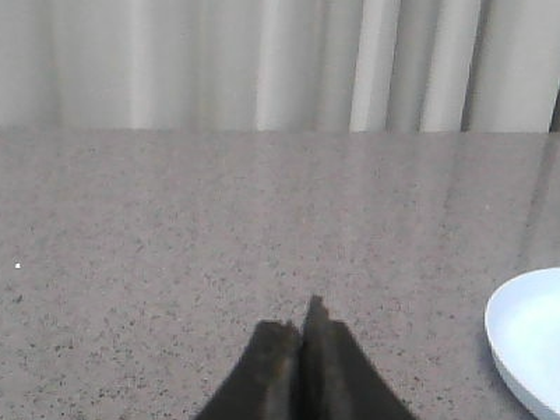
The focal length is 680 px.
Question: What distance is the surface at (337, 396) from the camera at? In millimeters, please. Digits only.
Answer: 87

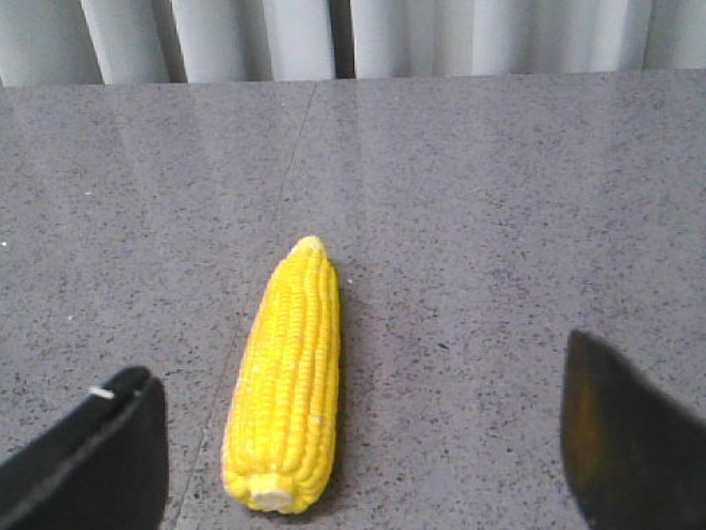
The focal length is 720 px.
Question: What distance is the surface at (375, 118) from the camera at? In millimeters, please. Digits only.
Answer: 631

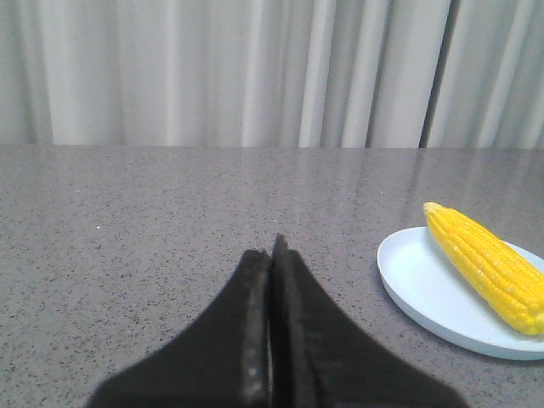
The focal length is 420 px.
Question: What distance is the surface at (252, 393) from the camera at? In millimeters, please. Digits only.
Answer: 57

